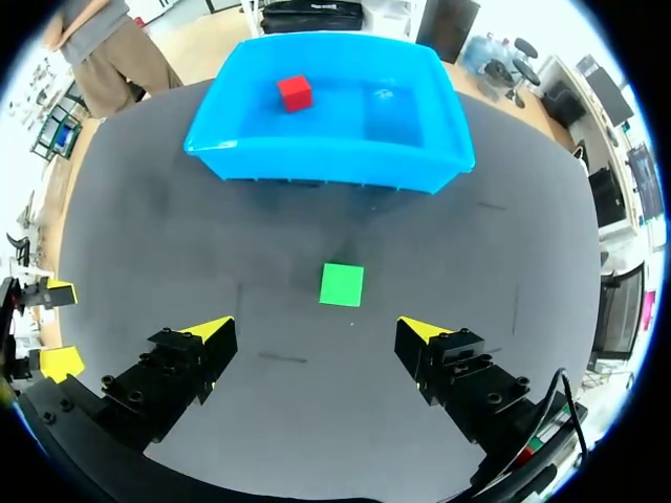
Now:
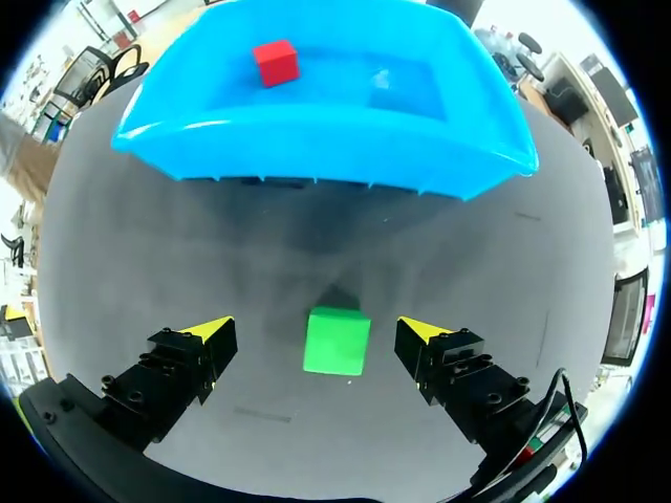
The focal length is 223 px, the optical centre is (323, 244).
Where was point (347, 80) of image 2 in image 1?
[348, 107]
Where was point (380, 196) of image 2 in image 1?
[369, 191]
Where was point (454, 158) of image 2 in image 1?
[413, 164]
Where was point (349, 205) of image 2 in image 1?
[348, 199]
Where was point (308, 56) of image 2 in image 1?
[320, 86]
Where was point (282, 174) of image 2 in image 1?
[303, 177]
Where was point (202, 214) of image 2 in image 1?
[243, 204]
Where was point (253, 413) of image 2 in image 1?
[274, 358]
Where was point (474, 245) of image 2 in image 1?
[441, 227]
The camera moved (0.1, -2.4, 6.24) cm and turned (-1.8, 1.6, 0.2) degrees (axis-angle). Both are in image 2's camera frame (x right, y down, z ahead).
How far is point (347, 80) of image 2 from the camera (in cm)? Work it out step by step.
Match in image 1: (348, 107)
Lens distortion: too large to triangulate
Depth ~ 14.8 cm
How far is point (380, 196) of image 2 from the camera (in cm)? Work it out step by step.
Match in image 1: (369, 191)
Lens distortion: small
Corrected for the turn = (369, 191) rotated by (1.8, -1.6, -0.2) degrees = (363, 184)
Disparity in x = 363 - 380 = -17 px
Pixels from centre = 363 - 323 = 40 px
Depth = (focal length * move right - pixels from centre * move ahead) / disparity = (223 * 0.1 - 40 * 6.24) / (-17) = (22.3 - 249.6) / (-17) = -227.3 / (-17) = 13.4 cm
